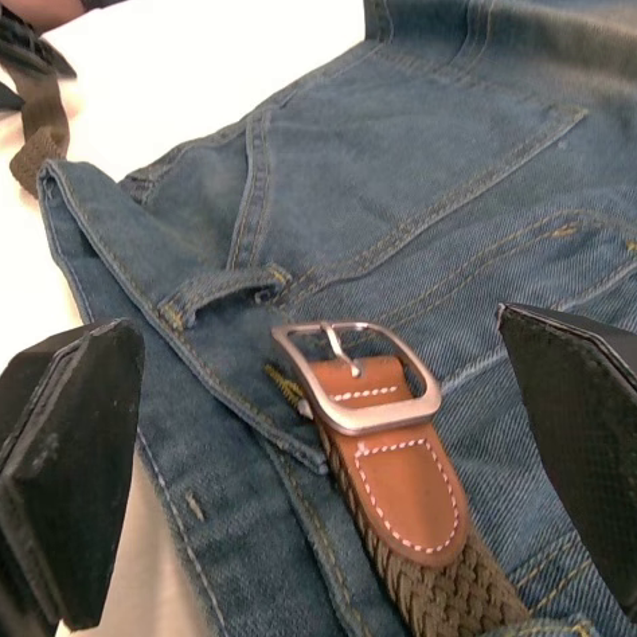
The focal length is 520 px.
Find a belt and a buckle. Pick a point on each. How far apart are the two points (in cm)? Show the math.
Belt: pixel (448, 586), depth ~ 11.6 cm
Buckle: pixel (350, 421), depth ~ 13.5 cm
Offset in the image plane ~ 3.9 cm
Depth offset = 13.5 - 11.6 = 1.9 cm
Distance = sqrt(offset in the image plane**2 + depth offset**2) = sqrt(3.9**2 + 1.9**2) = 4.3 cm
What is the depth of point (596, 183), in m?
0.22
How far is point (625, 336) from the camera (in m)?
0.07
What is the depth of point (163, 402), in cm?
16.9
